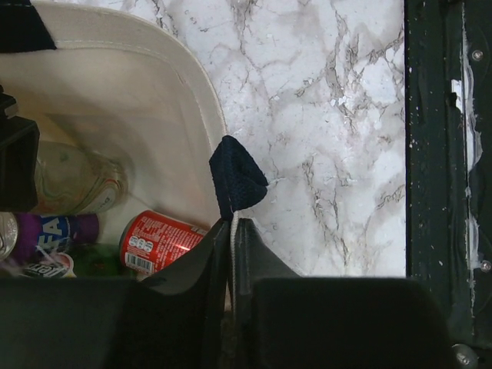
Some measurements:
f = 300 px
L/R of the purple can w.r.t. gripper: left
